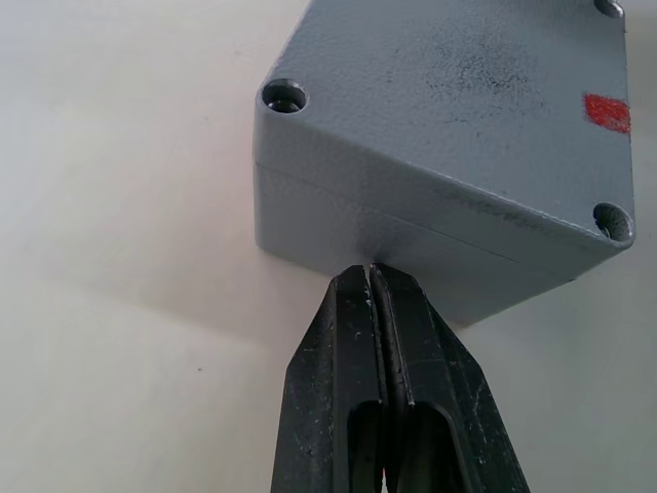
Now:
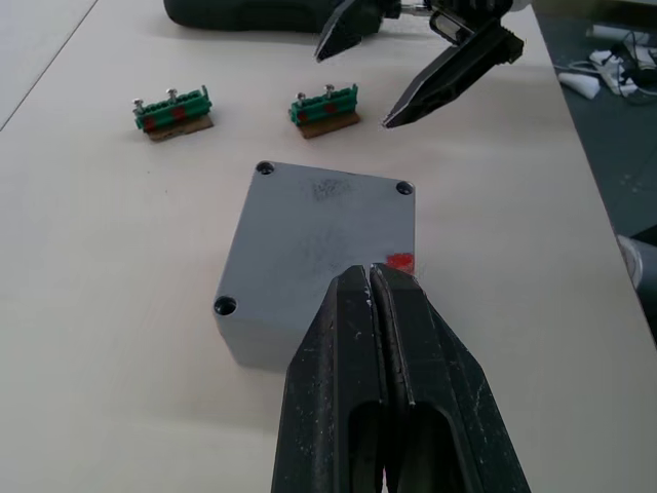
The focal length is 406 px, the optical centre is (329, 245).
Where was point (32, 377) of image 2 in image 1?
out of view
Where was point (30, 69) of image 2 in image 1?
out of view
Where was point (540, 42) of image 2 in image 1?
out of view
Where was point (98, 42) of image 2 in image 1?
out of view
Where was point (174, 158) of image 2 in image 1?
out of view
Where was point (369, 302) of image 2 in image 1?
on the gripper
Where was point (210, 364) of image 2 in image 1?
[218, 235]
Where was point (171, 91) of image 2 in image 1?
out of view
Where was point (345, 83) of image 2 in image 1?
out of view
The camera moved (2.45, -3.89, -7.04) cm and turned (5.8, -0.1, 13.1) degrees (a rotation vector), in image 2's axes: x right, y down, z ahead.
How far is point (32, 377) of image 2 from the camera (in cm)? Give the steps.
In image 1: out of view, so can't triangulate
Estimated depth ≈ 17.9 cm
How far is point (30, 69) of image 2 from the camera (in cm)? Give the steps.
In image 1: out of view, so can't triangulate
Estimated depth ≈ 29.0 cm
